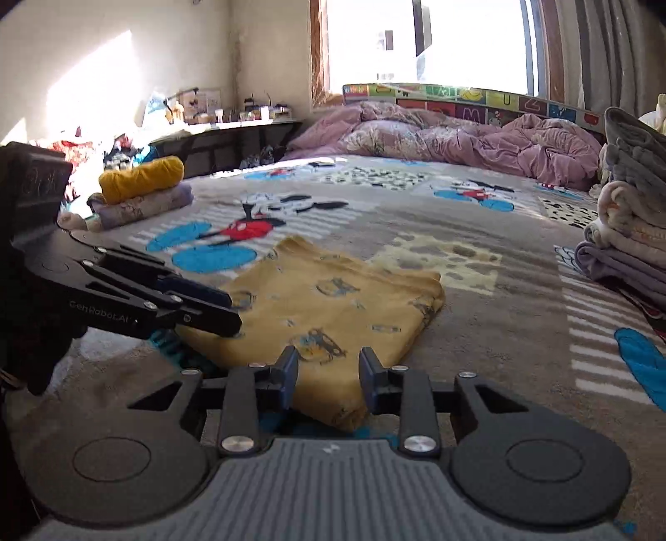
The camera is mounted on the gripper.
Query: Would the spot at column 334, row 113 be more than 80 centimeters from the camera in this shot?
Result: yes
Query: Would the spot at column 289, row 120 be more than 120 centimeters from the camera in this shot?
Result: yes
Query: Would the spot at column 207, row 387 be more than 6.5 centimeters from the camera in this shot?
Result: yes
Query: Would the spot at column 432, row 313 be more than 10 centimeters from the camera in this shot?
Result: yes
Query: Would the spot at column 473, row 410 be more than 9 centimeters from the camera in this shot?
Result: no
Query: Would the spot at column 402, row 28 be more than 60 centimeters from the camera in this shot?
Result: yes
